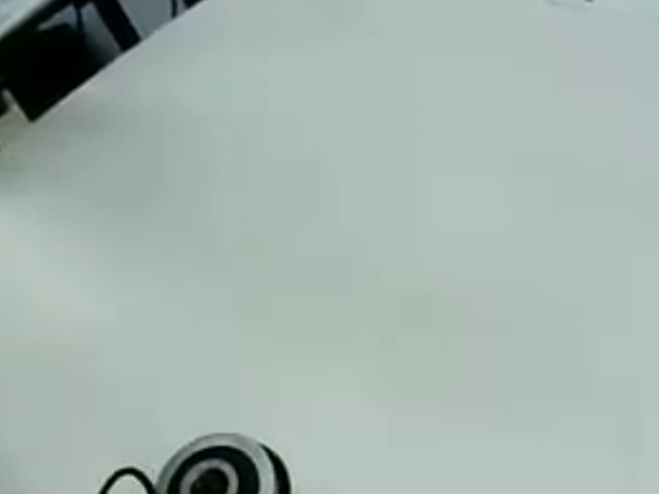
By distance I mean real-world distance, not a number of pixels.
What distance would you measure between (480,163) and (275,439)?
0.168 m

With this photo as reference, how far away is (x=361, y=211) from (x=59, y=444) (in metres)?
0.177

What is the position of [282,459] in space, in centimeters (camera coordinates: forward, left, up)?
(17.0, 1.3, -7.1)

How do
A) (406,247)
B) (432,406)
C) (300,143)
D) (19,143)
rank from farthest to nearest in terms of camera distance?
(19,143), (300,143), (406,247), (432,406)

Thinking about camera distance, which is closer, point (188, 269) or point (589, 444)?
point (589, 444)

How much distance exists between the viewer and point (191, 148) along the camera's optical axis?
1.138ft

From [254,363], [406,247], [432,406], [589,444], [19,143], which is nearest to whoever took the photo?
[589,444]

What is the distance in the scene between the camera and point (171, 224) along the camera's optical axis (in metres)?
0.292

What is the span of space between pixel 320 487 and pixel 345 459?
1.3cm

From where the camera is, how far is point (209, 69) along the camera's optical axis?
43.9cm

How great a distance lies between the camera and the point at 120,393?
8.37 inches

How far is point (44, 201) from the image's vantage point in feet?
1.171

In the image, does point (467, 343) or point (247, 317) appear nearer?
point (467, 343)

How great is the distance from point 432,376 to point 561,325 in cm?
5.5

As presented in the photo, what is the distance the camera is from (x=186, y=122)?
376 mm

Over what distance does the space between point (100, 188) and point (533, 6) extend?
36.7 centimetres

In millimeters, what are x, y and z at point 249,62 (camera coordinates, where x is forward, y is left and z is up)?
(427, 60, 155)

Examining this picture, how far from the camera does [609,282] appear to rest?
199 millimetres

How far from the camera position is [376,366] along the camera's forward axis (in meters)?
0.198

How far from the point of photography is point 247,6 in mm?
552

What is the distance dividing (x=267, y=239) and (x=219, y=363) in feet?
0.236

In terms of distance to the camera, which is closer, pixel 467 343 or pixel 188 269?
pixel 467 343

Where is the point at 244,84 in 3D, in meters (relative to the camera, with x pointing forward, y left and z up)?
(0.397, 0.060, 0.125)
